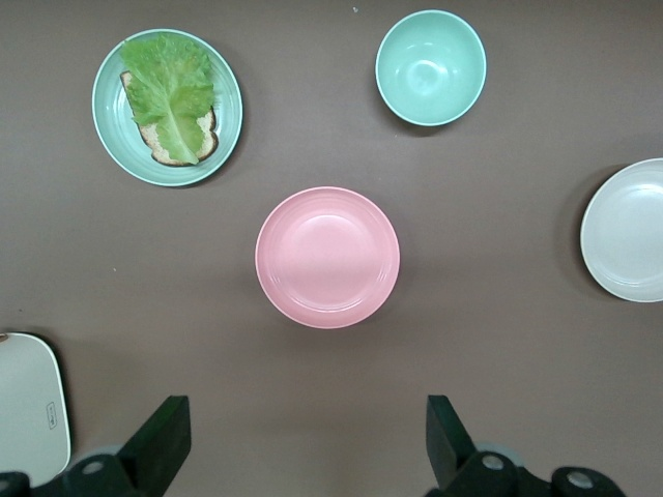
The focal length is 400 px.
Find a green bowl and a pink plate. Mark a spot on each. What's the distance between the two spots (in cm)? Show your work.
Green bowl: at (431, 56), depth ≈ 52.2 cm
Pink plate: at (327, 258), depth ≈ 57.5 cm
Difference in the image plane ≈ 29.8 cm
Depth difference = 57.5 − 52.2 = 5.3 cm
Total distance = √(difference in the image plane² + depth difference²) = √(29.8² + 5.3²) = 30.3 cm
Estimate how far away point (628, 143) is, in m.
0.543
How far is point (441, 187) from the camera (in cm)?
55.8
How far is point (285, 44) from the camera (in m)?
0.536
